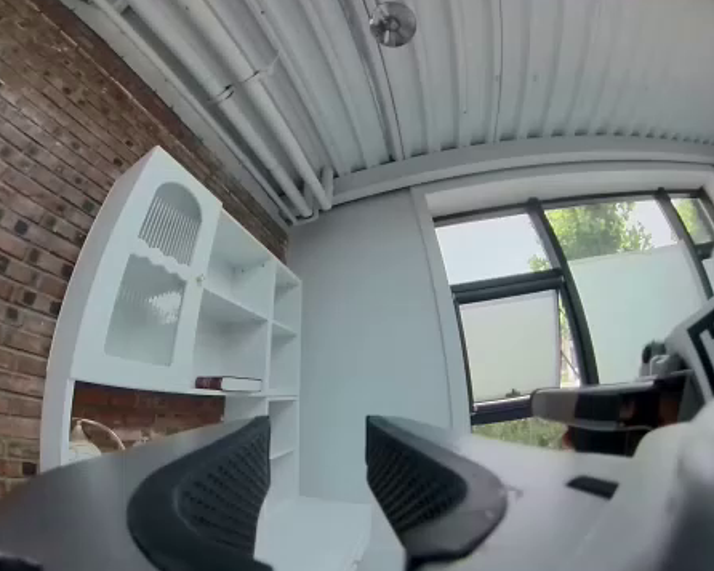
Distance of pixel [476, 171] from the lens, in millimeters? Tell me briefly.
Seen from the camera, pixel [476, 171] lies at a depth of 1727 mm.
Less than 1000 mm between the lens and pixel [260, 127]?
no
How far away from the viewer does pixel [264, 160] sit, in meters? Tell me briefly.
From where the picture was taken, pixel [264, 160] is about 1.252 m away.
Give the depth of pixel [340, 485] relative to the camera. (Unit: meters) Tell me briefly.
The distance between the lens and pixel [340, 485] is 1.104 m.
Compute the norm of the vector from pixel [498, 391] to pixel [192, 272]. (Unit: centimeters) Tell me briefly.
The actual distance between pixel [498, 391] and pixel [192, 272] is close to 193.3 cm.
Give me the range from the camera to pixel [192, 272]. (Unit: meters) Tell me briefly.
From where the picture was taken, pixel [192, 272] is about 0.601 m away.
